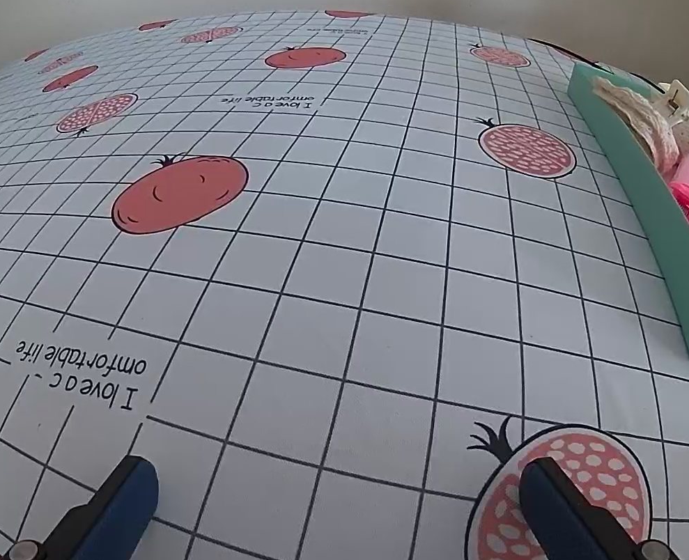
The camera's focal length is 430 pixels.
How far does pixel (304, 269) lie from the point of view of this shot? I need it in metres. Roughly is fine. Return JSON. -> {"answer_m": 0.16}
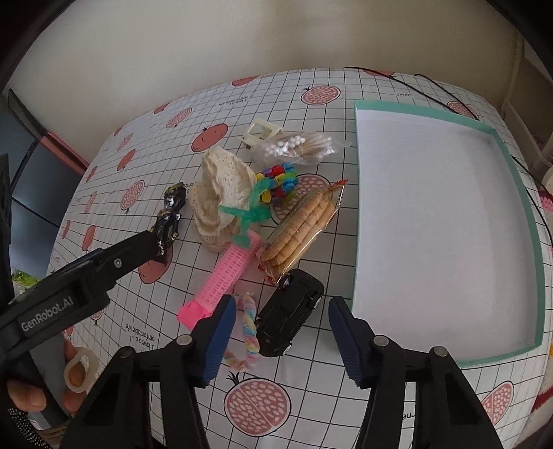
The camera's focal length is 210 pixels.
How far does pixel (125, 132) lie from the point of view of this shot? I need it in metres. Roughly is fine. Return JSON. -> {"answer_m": 0.50}
